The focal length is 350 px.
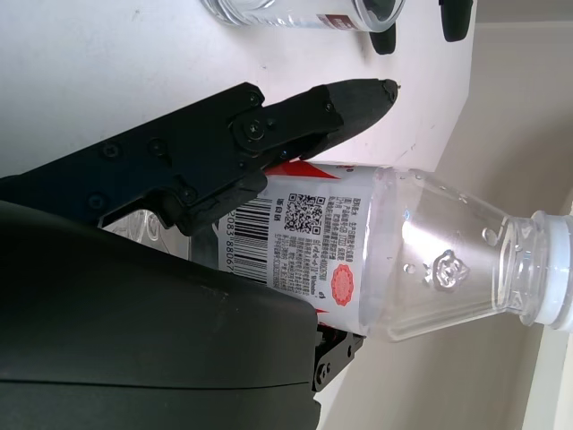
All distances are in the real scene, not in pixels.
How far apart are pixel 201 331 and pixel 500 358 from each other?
703 millimetres

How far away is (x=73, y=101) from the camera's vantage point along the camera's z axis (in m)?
0.125

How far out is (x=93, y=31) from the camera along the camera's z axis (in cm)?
12.3

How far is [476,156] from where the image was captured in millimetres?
789

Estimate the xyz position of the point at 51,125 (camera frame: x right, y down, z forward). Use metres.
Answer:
(-0.084, -0.031, 0.121)

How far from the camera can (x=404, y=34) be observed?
14.50 inches

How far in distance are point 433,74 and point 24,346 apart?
57.2 cm

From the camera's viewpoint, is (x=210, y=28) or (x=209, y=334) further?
(x=210, y=28)

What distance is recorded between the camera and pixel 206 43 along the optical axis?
16.4cm

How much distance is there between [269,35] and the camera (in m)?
0.198

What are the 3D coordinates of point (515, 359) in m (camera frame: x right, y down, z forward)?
(0.386, 0.250, 0.607)

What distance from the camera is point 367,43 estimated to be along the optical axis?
0.995ft

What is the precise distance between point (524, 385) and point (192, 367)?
72.8 centimetres

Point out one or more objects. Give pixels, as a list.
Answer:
- bottle (403, 260)

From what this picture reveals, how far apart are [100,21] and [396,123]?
0.370 metres

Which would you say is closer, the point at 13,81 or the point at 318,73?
the point at 13,81

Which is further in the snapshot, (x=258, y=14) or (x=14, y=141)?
(x=258, y=14)

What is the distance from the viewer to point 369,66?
0.320 metres
